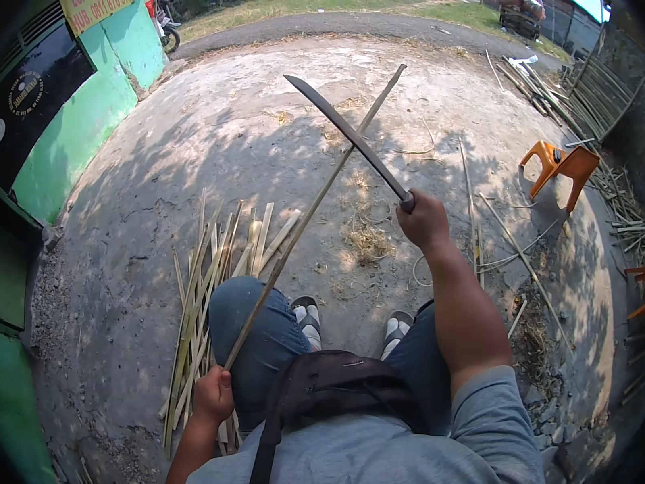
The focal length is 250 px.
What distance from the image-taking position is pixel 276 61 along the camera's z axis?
5.579 feet

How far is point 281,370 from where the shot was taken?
36.4 centimetres

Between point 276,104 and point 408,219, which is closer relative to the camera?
point 408,219

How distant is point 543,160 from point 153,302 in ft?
6.006

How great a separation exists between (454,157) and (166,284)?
1.383 meters

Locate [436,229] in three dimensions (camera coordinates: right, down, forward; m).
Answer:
(0.191, -0.022, 0.386)

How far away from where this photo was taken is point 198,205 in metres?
0.986

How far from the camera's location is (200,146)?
1.178 m

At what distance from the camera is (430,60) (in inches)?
62.45

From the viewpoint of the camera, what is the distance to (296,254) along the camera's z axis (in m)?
0.875

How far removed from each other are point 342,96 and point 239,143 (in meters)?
0.671

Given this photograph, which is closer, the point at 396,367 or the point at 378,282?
the point at 396,367

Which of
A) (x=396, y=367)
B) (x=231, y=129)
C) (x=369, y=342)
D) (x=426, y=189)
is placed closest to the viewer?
(x=396, y=367)

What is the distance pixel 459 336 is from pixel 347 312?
0.517 m

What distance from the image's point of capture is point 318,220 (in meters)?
0.943

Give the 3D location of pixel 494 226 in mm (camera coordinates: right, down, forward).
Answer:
(732, -69, 870)

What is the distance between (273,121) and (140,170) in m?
0.809

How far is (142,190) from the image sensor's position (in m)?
1.025

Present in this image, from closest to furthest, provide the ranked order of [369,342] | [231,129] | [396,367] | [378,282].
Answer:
1. [396,367]
2. [369,342]
3. [378,282]
4. [231,129]

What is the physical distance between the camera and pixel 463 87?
1356 mm

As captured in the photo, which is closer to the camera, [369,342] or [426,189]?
[369,342]

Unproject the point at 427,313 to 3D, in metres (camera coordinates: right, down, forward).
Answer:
(0.205, 0.139, 0.441)

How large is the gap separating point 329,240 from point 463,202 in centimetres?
60.1
